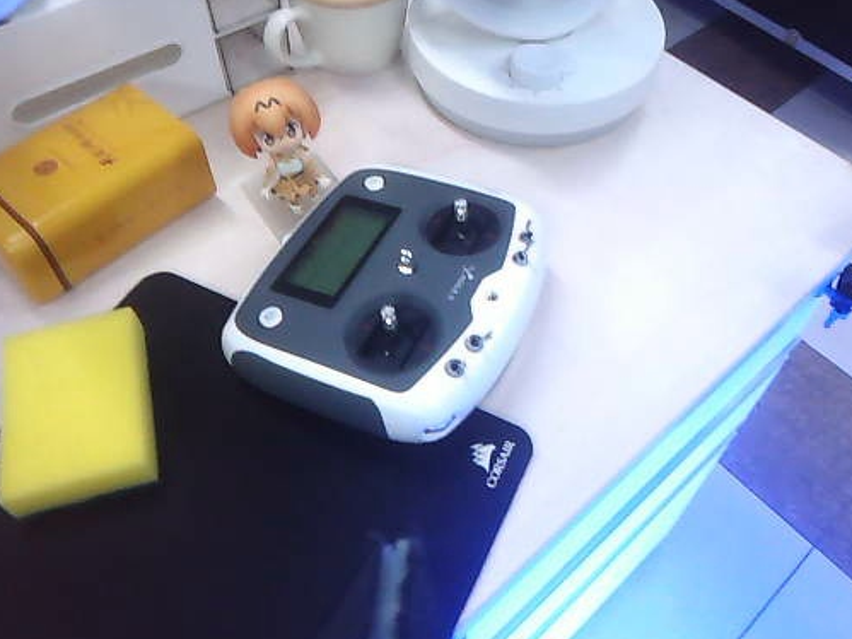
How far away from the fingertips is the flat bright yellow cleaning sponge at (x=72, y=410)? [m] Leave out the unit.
0.37
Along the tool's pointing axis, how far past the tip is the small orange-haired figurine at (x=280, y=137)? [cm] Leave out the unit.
39
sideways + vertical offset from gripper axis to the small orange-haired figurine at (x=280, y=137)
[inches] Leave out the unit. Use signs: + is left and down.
+4, +4
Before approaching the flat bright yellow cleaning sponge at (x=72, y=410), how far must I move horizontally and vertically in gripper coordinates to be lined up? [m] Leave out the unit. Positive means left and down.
+0.20, +0.20
